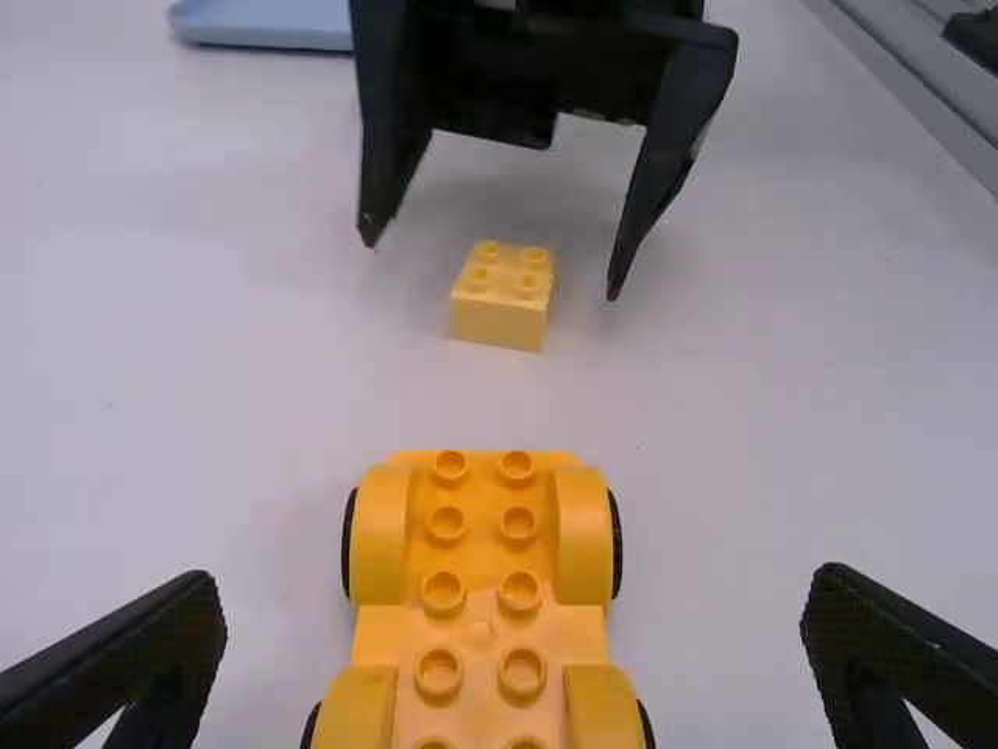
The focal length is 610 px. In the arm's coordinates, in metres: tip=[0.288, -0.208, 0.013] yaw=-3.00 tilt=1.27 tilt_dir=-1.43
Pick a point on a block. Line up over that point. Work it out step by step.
Block: pixel (502, 298)
Where the gripper would land: (517, 676)
Offset right in the picture ≈ -0.004 m
Offset up in the picture ≈ 0.120 m
Picture right, in the arm's axes = (cos(yaw), sin(yaw)) = (cos(-3.00), sin(-3.00)) = (-0.990, -0.141)
Picture up, in the arm's axes = (-sin(yaw), cos(yaw)) = (0.141, -0.990)
Move = offset right * picture right + offset up * picture up = -0.004 * (-0.990, -0.141) + 0.120 * (0.141, -0.990) = (0.021, -0.118) m
Goal = tip + move = (0.288, -0.208) + (0.021, -0.118) = (0.309, -0.326) m
Distance to move = sqrt(0.021^2 + (-0.118)^2) = 0.120 m
Lined up to begin with (within 0.02 m)? 0.120 >= 0.02, so no
